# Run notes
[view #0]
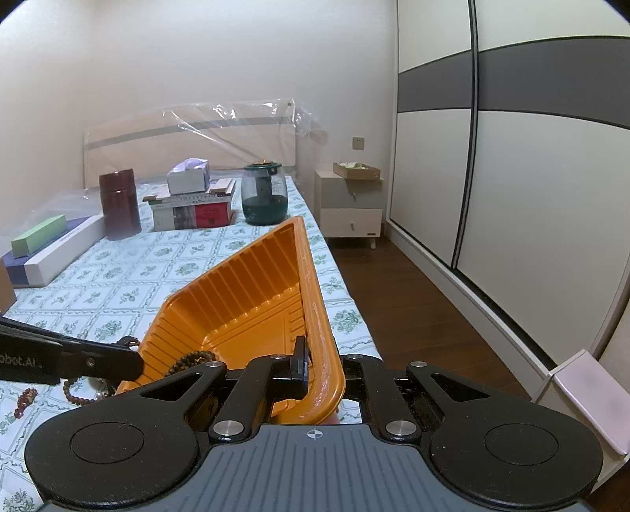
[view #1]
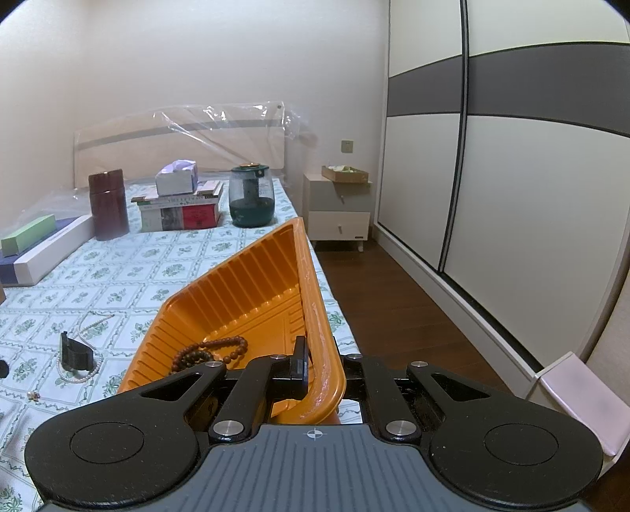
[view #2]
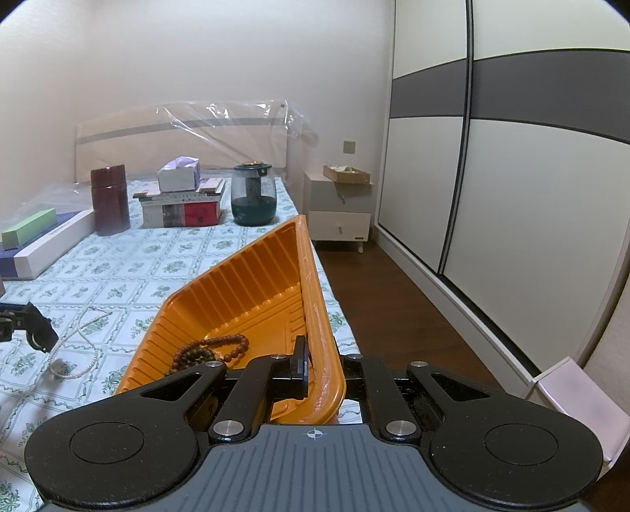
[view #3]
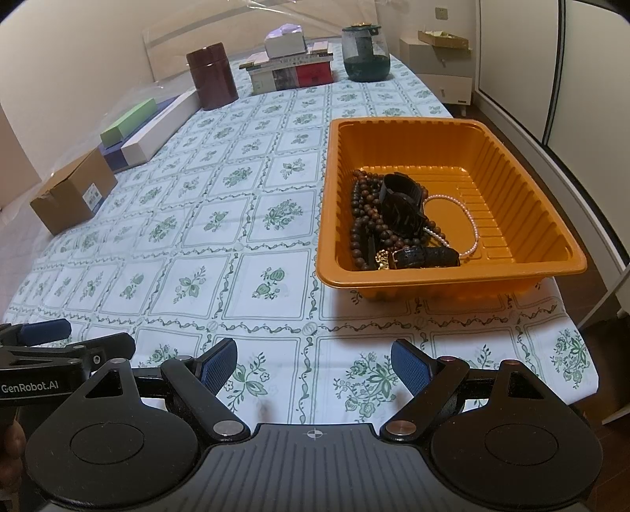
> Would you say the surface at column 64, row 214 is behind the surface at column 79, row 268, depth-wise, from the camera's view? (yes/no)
yes
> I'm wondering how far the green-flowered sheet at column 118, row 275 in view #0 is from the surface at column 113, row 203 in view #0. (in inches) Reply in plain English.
Roughly 11.9 in.
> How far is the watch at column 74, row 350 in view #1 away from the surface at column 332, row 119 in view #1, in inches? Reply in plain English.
roughly 80.8 in
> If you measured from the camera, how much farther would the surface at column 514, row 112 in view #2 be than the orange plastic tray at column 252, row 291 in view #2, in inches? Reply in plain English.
Depth difference is 18.9 in.
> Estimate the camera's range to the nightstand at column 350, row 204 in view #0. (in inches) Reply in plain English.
The nightstand at column 350, row 204 in view #0 sits about 71.9 in away.
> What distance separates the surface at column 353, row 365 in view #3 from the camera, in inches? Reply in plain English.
About 8.2 in.
